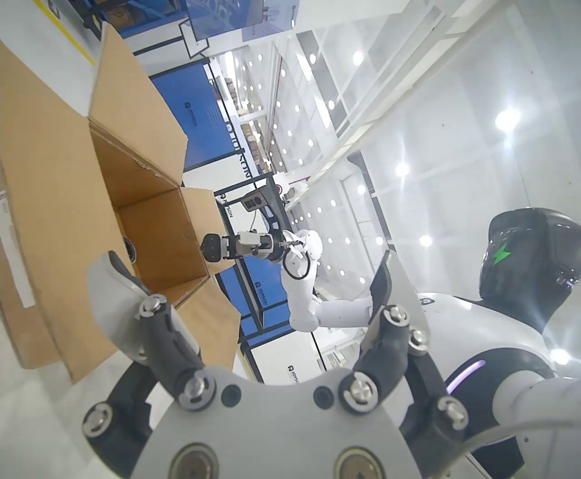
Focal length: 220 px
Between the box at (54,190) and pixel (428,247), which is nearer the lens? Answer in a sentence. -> Checking pixel (428,247) against the box at (54,190), the one with less depth is the box at (54,190).
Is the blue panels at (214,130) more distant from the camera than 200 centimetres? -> Yes.
